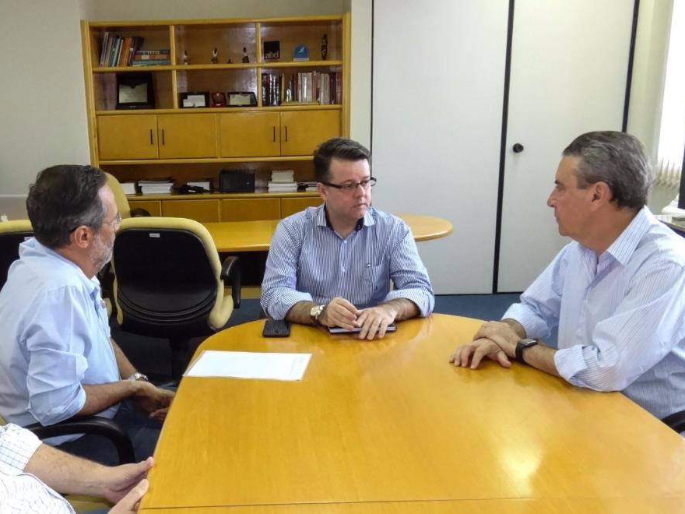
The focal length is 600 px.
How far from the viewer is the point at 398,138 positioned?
4583 mm

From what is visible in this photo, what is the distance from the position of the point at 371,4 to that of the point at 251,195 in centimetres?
178

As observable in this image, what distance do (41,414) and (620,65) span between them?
4.49 meters

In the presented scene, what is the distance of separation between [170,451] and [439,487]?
0.52 m

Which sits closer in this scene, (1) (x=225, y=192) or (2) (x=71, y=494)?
(2) (x=71, y=494)

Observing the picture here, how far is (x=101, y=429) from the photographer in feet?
4.81

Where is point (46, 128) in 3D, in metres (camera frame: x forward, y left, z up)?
(5.01, 2.42, 1.05)

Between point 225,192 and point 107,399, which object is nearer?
point 107,399

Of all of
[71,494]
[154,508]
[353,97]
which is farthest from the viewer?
[353,97]

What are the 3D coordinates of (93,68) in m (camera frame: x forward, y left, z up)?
(4.89, 1.99, 1.51)

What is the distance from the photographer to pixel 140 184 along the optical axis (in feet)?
16.6

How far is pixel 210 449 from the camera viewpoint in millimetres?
1181

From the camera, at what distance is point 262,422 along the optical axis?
128 cm

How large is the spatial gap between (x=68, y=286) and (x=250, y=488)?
2.43ft

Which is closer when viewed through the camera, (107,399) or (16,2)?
(107,399)

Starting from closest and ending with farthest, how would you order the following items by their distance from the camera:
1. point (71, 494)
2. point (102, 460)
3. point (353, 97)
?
1. point (71, 494)
2. point (102, 460)
3. point (353, 97)

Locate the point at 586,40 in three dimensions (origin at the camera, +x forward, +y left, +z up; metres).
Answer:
(4.43, -1.81, 1.60)

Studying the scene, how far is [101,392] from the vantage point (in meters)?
1.58

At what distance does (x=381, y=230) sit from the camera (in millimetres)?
2282

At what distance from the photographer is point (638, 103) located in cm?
441

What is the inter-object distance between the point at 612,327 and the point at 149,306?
2137 millimetres

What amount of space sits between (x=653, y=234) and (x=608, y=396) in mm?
440

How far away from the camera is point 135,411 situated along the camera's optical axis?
1932 millimetres
